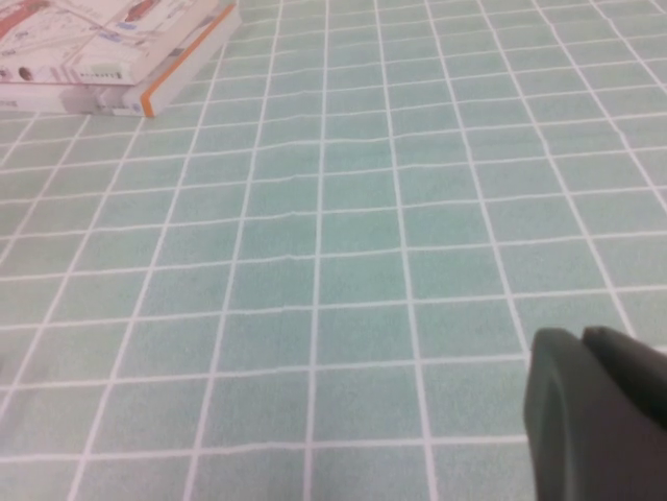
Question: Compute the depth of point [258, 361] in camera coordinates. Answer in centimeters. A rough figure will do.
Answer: 30 centimeters

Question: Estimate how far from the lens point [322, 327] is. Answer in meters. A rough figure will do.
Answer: 0.31 meters

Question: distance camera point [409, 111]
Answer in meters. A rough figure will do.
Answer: 0.46 meters

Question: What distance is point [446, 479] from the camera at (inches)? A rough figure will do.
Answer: 9 inches

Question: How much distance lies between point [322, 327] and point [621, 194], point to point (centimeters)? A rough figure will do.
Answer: 19 centimeters

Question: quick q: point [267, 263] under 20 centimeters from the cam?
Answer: no

